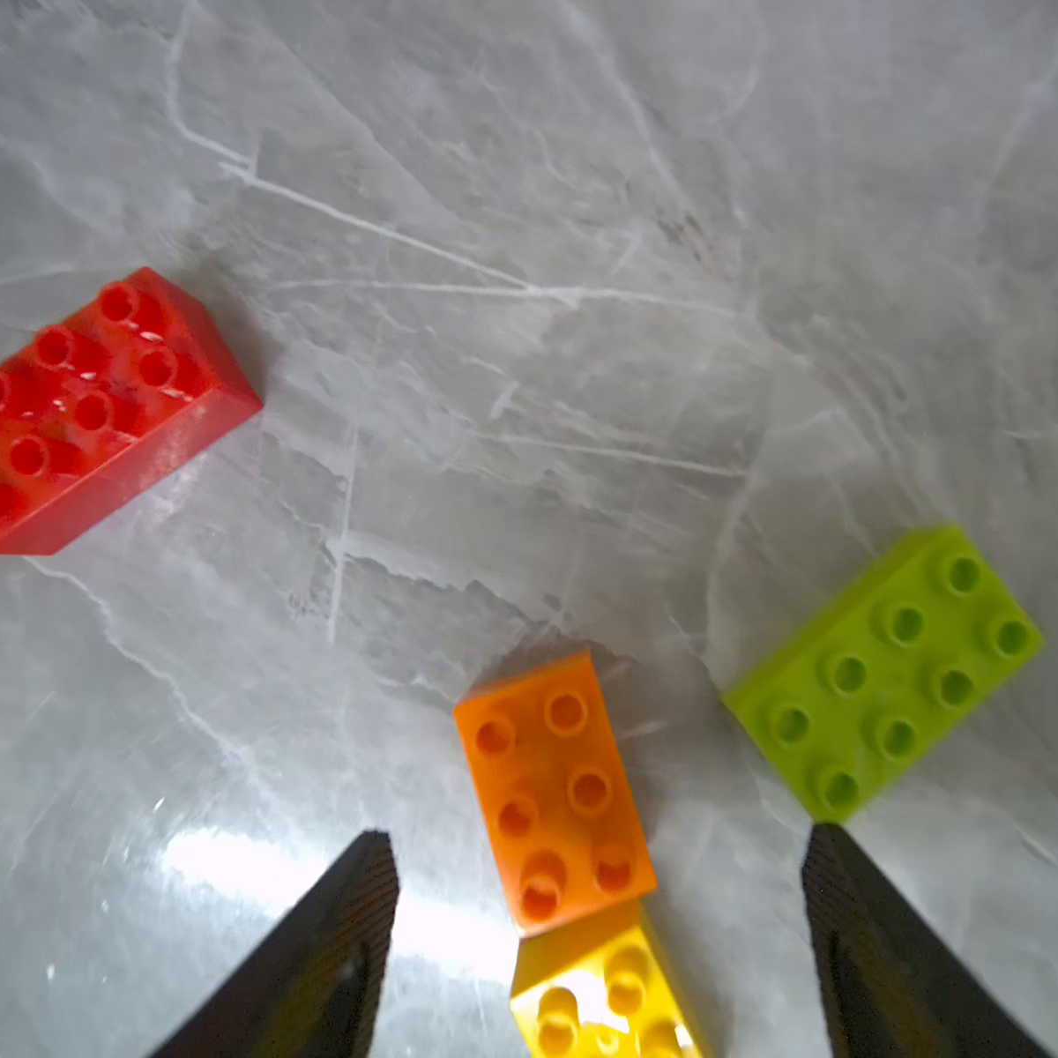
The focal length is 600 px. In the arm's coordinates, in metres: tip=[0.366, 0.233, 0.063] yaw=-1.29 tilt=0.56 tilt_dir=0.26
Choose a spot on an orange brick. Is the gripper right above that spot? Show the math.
Orange brick: pixel (546, 762)
Where the gripper would land: (587, 797)
Error right in the image ≈ -0.008 m
Error up in the image ≈ 0.007 m
Image right, in the arm's axes = (cos(yaw), sin(yaw)) = (cos(-1.29), sin(-1.29)) = (0.277, -0.961)
Image up, in the arm's axes = (-sin(yaw), cos(yaw)) = (0.961, 0.277)
Move = error right × image right + error up × image up = -0.008 × (0.277, -0.961) + 0.007 × (0.961, 0.277) = (0.005, 0.010) m
Goal = tip + move = (0.366, 0.233) + (0.005, 0.010) = (0.371, 0.243) m
Length of the move = √(0.005² + 0.010²) = 0.011 m
Lined up (within 0.02 m)? 0.011 < 0.02, so yes
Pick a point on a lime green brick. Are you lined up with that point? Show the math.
Lime green brick: pixel (863, 692)
Where the gripper would land: (587, 797)
Error right in the image ≈ 0.060 m
Error up in the image ≈ 0.021 m
Image right, in the arm's axes = (cos(yaw), sin(yaw)) = (cos(-1.29), sin(-1.29)) = (0.277, -0.961)
Image up, in the arm's axes = (-sin(yaw), cos(yaw)) = (0.961, 0.277)
Move = error right × image right + error up × image up = 0.060 × (0.277, -0.961) + 0.021 × (0.961, 0.277) = (0.037, -0.052) m
Goal = tip + move = (0.366, 0.233) + (0.037, -0.052) = (0.403, 0.181) m
Length of the move = √(0.037² + (-0.052)²) = 0.064 m
Lined up (within 0.02 m)? 0.064 ≥ 0.02, so no
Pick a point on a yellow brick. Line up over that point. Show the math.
Yellow brick: pixel (599, 1004)
Where the gripper would land: (587, 797)
Error right in the image ≈ 0.002 m
Error up in the image ≈ -0.042 m
Image right, in the arm's axes = (cos(yaw), sin(yaw)) = (cos(-1.29), sin(-1.29)) = (0.277, -0.961)
Image up, in the arm's axes = (-sin(yaw), cos(yaw)) = (0.961, 0.277)
Move = error right × image right + error up × image up = 0.002 × (0.277, -0.961) + (-0.042) × (0.961, 0.277) = (-0.040, -0.014) m
Goal = tip + move = (0.366, 0.233) + (-0.040, -0.014) = (0.326, 0.219) m
Length of the move = √((-0.040)² + (-0.014)²) = 0.042 m
Lined up already (within 0.02 m)? 0.042 ≥ 0.02, so no
